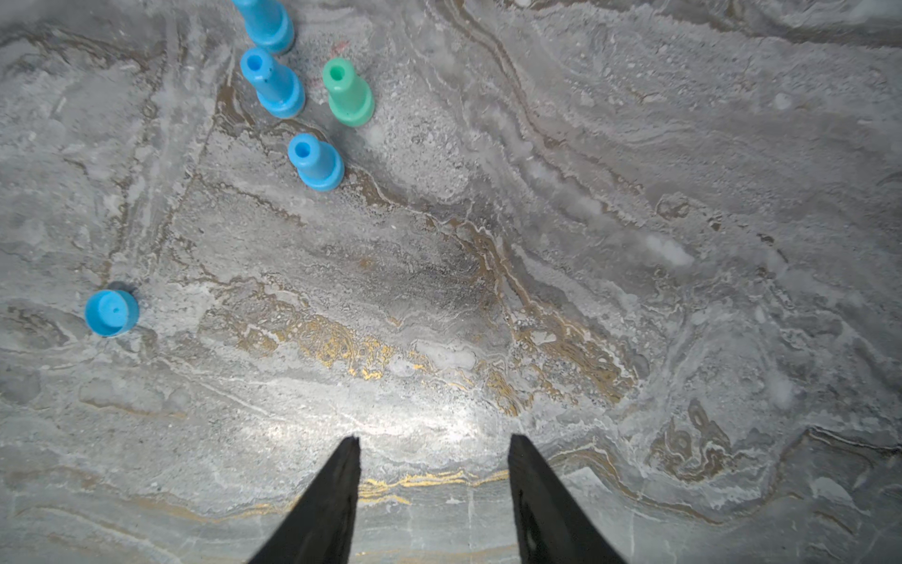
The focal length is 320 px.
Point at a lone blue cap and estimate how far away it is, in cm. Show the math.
Position in the image: (111, 312)
Endpoints: (111, 290), (111, 336)
Size in the image = 336 − 290 = 46 px
Physical size ≈ 2.7 cm
Distance = focal length × physical size / size in the image = 320 × 2.7 / 46 = 18.8 cm
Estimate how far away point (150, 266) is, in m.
0.20
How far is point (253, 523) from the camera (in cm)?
20.2
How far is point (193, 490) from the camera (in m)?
0.20
